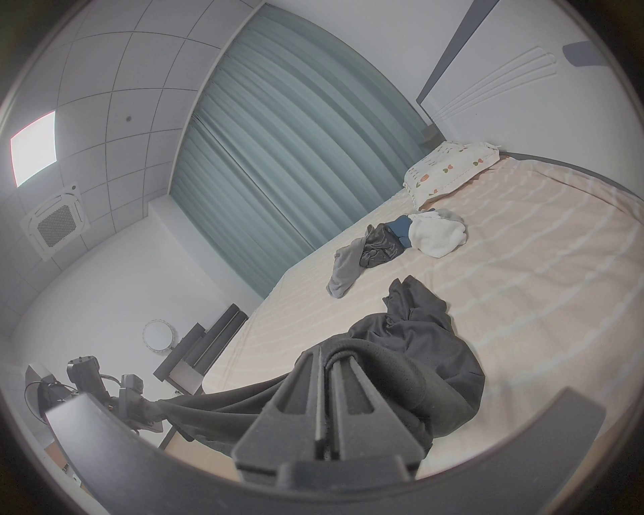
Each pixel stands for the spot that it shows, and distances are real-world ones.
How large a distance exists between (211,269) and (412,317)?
3.136 meters

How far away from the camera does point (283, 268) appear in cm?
251.7

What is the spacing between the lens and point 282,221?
2.075m

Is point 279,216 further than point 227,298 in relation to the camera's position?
No

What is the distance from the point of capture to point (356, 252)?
2.143ft

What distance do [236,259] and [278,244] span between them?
1.008 meters

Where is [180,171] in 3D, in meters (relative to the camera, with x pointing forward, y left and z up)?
(2.178, 2.299, 1.413)

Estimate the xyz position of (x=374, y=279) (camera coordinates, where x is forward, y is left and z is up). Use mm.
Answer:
(568, -181, -71)

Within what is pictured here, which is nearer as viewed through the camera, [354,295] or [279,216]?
[354,295]

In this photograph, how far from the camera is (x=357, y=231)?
118.5 centimetres

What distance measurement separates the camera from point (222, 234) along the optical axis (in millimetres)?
2575

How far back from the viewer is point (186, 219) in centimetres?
264.9

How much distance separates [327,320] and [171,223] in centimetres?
331.1

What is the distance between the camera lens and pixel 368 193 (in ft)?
5.221

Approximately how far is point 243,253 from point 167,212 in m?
1.684

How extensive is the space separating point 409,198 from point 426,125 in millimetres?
882

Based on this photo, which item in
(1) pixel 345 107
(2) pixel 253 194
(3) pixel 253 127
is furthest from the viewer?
(2) pixel 253 194

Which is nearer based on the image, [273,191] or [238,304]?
[273,191]

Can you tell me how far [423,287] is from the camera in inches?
14.03

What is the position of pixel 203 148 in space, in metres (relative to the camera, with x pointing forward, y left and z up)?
(1.834, 1.597, 1.491)

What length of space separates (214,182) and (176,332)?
2360 mm

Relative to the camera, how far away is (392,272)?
1.713 feet

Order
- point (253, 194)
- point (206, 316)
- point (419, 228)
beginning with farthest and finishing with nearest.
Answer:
point (206, 316) → point (253, 194) → point (419, 228)
